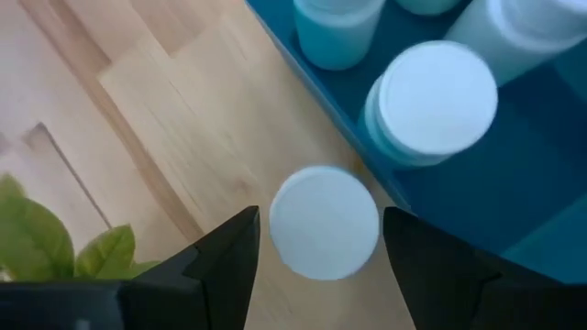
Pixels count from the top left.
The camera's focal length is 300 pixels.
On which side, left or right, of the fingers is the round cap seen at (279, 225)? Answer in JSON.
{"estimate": "left"}
